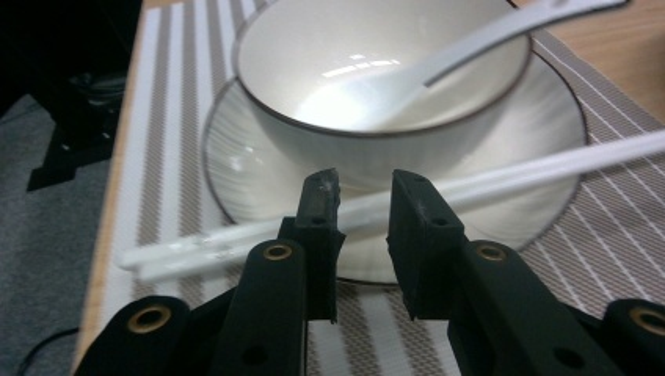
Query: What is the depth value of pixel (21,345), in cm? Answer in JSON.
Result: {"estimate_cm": 80.2}
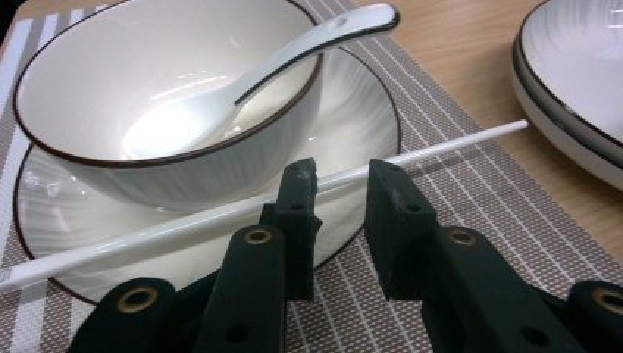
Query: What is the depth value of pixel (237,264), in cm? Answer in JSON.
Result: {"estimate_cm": 6.0}
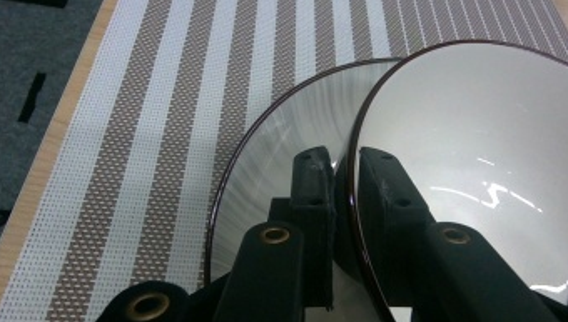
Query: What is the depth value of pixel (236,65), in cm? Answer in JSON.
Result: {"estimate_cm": 18.6}
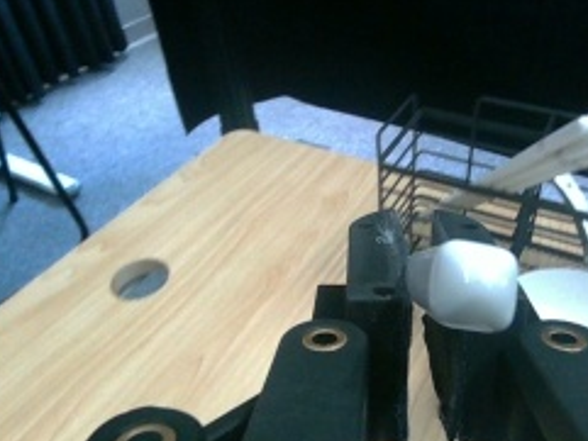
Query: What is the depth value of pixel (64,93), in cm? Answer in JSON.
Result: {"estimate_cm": 225.9}
